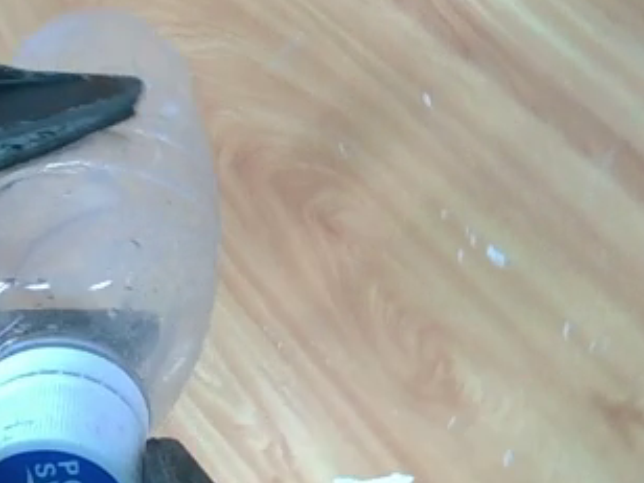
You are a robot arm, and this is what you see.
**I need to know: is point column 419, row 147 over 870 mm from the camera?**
no

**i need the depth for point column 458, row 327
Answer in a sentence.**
Its depth is about 385 mm.

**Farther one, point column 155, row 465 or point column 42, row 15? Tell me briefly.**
Probably point column 42, row 15.

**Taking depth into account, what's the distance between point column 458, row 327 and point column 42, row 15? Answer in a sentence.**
I'd say 279 mm.

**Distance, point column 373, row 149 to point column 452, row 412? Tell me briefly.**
Around 115 mm.

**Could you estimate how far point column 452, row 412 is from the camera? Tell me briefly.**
Maybe 383 mm.

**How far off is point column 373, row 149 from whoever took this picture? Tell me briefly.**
Looks like 405 mm.

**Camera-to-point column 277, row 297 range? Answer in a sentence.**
The depth is 418 mm.

